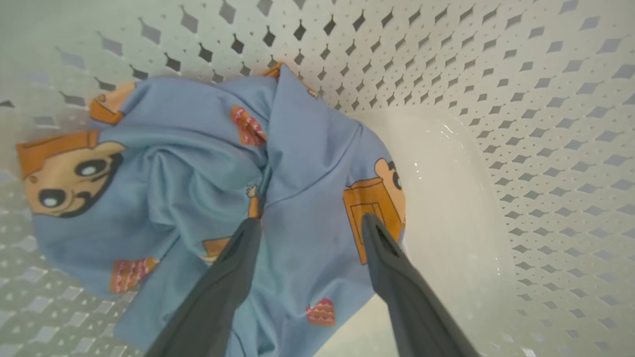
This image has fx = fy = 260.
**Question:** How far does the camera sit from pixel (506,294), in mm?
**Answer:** 223 mm

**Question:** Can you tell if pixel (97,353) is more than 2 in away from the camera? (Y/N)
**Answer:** Y

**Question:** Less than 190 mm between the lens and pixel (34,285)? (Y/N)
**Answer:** Y

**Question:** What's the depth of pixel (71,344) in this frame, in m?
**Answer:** 0.123 m

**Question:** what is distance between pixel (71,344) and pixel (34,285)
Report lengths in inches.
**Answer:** 1.4 in

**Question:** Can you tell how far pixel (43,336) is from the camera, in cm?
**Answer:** 11.2 cm

